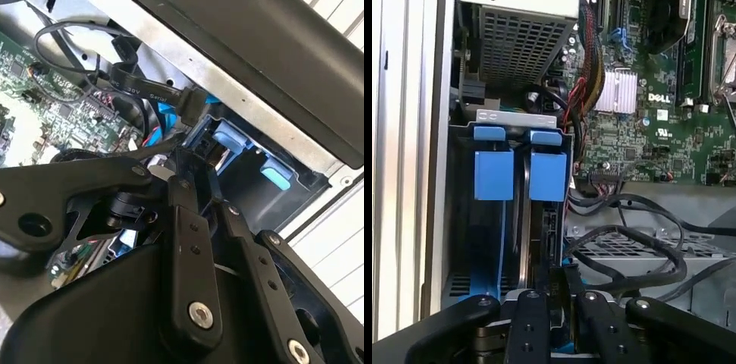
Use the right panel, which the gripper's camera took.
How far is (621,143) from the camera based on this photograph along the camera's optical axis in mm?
323

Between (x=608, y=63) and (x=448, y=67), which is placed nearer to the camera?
(x=448, y=67)

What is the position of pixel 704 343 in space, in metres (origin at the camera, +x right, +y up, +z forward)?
(0.045, -0.048, 0.092)

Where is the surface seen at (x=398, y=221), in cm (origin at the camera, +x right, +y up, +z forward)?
(-15.6, -4.0, 28.8)

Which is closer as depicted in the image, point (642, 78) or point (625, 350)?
point (625, 350)

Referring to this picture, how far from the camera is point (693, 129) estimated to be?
13.63 inches

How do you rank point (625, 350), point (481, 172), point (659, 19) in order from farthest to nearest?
point (659, 19), point (481, 172), point (625, 350)

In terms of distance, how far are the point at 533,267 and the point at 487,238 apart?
14.1 cm

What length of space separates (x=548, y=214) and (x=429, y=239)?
0.065 meters

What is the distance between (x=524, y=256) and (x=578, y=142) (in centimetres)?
10.5

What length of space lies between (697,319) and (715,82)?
1.051ft

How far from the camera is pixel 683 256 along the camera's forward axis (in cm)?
26.0

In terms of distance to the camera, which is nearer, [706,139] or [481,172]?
[481,172]

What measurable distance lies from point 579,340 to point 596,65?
202 millimetres

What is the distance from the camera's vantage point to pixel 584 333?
10.7cm

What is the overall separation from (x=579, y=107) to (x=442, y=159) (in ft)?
0.454

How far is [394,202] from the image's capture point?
0.288m

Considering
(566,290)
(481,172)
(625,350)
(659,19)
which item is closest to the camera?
(625,350)

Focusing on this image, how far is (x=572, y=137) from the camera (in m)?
0.169

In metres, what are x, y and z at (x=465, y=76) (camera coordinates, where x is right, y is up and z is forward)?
(-0.053, 0.063, 0.178)

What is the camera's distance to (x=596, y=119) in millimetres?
315

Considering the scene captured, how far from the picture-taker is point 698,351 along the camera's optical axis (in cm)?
9.4

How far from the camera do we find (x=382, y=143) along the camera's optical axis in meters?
0.286
